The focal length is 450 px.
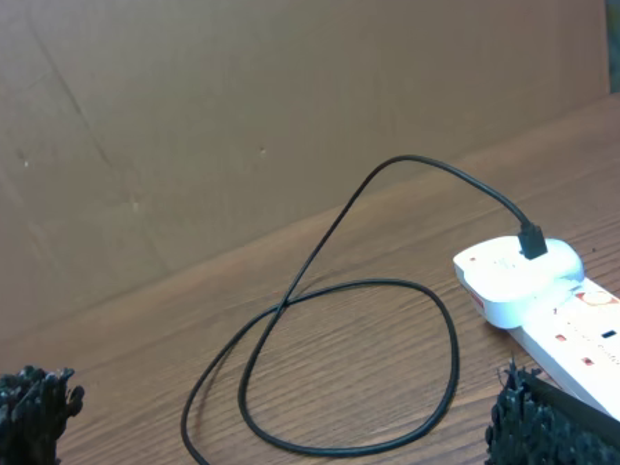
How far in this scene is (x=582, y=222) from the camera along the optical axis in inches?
16.26

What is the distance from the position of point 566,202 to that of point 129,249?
21.29 inches

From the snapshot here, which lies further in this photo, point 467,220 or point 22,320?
point 22,320

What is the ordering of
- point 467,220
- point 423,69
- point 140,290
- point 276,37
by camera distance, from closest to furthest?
point 467,220, point 276,37, point 423,69, point 140,290

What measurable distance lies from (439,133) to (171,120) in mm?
358

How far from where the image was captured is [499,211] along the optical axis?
1.566ft

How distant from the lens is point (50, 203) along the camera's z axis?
586 mm

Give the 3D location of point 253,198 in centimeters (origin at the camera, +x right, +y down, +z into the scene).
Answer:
(-7.9, -4.8, 62.1)

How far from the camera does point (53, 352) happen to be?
1.907 ft

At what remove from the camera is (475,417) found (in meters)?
0.287

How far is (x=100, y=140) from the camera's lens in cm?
56.3

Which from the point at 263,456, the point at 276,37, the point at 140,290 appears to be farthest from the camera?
the point at 140,290

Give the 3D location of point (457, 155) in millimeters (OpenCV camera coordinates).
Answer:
(205, -108, 636)

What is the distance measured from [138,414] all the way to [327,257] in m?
0.259

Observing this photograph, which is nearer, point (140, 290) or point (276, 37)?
point (276, 37)

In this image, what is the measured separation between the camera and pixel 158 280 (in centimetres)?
65.0

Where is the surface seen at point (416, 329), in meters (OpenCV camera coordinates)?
(0.087, 0.079, 0.374)

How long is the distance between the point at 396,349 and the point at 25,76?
528 millimetres

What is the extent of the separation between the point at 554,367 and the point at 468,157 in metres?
0.394

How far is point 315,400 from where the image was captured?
13.62 inches

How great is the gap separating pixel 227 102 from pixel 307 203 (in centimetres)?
17.5

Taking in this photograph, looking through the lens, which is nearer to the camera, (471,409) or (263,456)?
(471,409)

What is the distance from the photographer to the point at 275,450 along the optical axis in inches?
12.54
